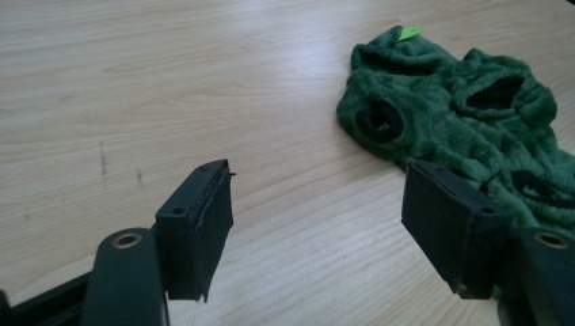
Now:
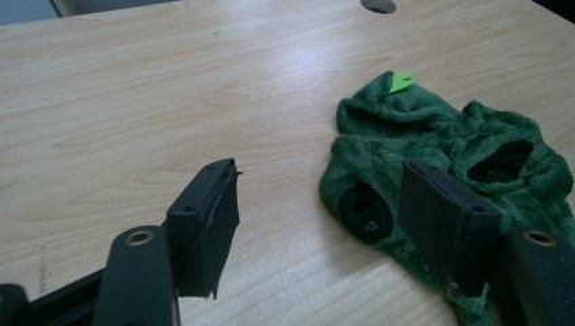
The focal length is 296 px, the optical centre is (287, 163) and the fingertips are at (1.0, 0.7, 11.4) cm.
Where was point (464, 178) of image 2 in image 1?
[463, 105]
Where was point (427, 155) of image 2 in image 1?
[431, 90]
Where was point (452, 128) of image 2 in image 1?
[453, 68]
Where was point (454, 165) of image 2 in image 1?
[455, 95]
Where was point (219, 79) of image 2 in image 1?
[245, 28]
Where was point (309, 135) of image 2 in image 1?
[327, 74]
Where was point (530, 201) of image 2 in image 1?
[520, 126]
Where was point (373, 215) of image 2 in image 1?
[386, 119]
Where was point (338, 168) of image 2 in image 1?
[354, 95]
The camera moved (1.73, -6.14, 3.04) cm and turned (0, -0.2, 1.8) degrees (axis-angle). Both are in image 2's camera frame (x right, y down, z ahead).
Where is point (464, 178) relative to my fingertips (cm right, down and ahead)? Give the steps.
In image 1: (463, 105)
Lens distortion: small
With the camera's turn undone = (463, 105) rotated by (0, 0.2, -1.8) degrees = (462, 99)
Shift in y = 99 - 178 = -79 px
Pixels from centre = 99 - 163 = -64 px
Depth = (focal length * move down - pixels from centre * move ahead) / shift = (296 * (-6.14) - (-64) * 3.04) / (-79) = (-1817.44 - (-194.56)) / (-79) = -1622.88 / (-79) = 20.5 cm
Right of the camera ≈ 12.4 cm
Down from the camera ≈ 1.1 cm
Offset = (right, down, depth) - fingertips = (12.4, 1.1, 20.5) - (1.0, 0.7, 11.4) = (11.4, 0.4, 9.1) cm
Would the fingertips close on that exact spot? no
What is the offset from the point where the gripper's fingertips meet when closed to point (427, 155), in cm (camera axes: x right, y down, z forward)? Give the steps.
In image 1: (431, 90)
Lens distortion: small
With the camera's turn undone = (431, 90) rotated by (0, 0.2, -1.8) degrees = (430, 85)
Shift in y = 85 - 155 = -70 px
Pixels from centre = 85 - 163 = -78 px
Depth = (focal length * move down - pixels from centre * move ahead) / shift = (296 * (-6.14) - (-78) * 3.04) / (-70) = (-1817.44 - (-237.12)) / (-70) = -1580.32 / (-70) = 22.6 cm
Right of the camera = (x - centre x) * depth / focal length = (427 - 287) * 22.6 / 296 = 10.7 cm
Down from the camera = (y - centre y) * depth / focal length = (155 - 163) * 22.6 / 296 = -0.6 cm
Offset = (right, down, depth) - fingertips = (10.7, -0.6, 22.6) - (1.0, 0.7, 11.4) = (9.7, -1.3, 11.2) cm
Would the fingertips close on that exact spot? no
